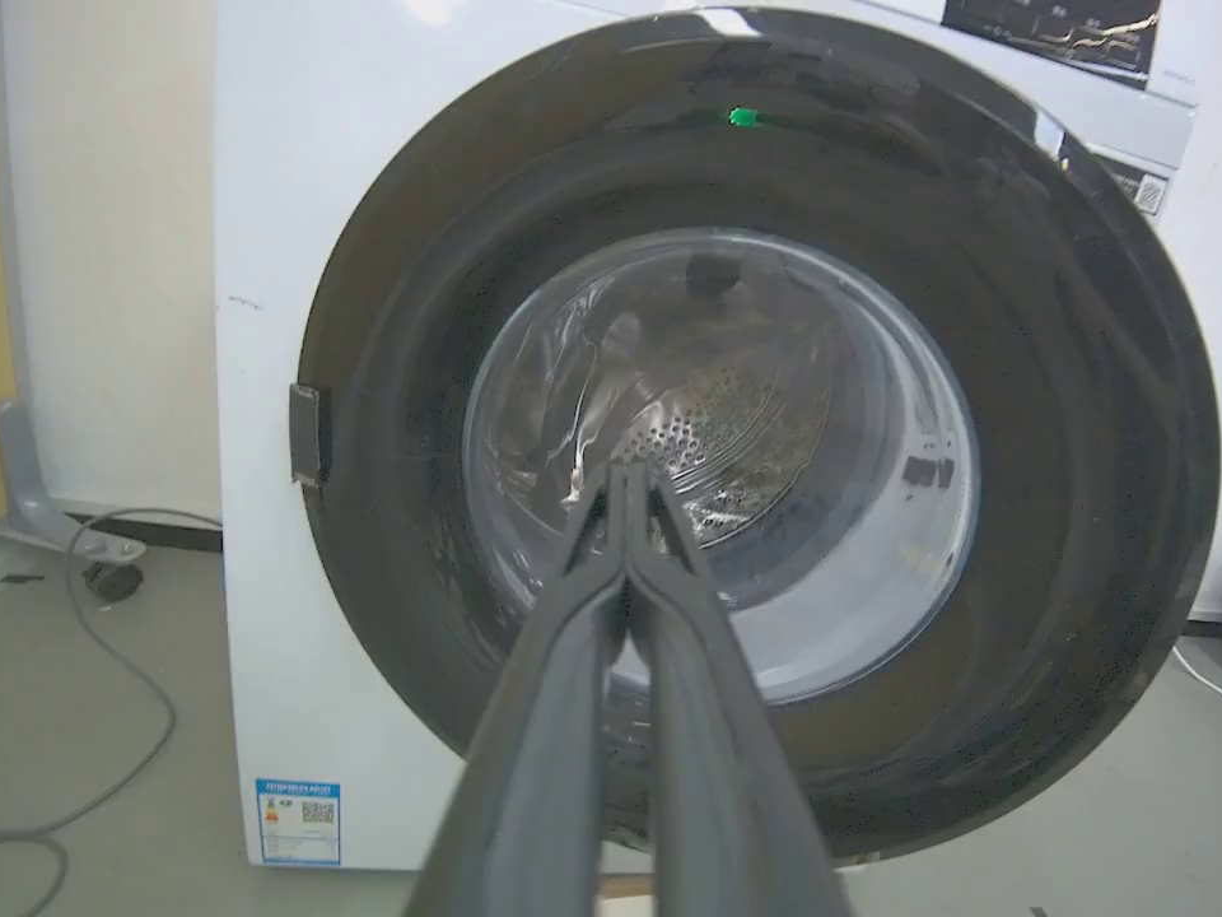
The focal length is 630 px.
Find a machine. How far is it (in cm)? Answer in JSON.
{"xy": [558, 271], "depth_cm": 38.1}
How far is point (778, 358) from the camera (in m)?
0.460
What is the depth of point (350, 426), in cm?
37.0
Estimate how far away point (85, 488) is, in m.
0.924
